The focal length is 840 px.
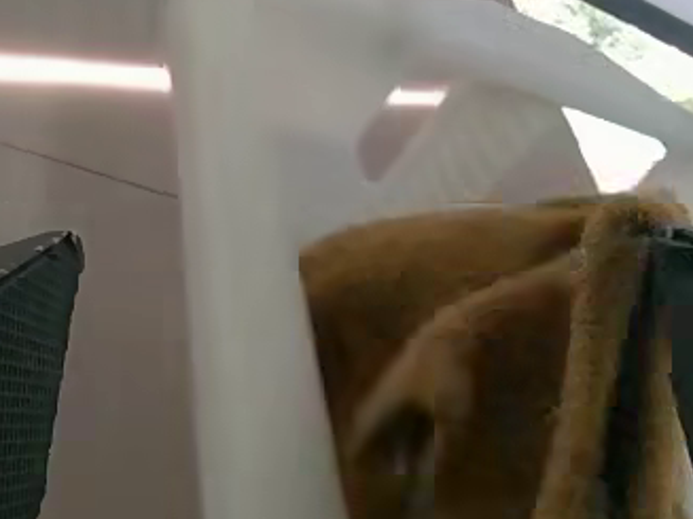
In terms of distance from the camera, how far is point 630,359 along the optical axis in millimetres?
100

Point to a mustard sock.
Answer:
(509, 361)

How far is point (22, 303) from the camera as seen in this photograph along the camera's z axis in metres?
0.083

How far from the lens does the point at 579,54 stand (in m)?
0.314

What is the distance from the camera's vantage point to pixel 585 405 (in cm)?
10.1

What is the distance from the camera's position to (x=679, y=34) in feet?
3.140

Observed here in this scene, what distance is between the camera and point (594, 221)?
4.03 inches

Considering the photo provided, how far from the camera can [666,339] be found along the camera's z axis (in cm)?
9.9
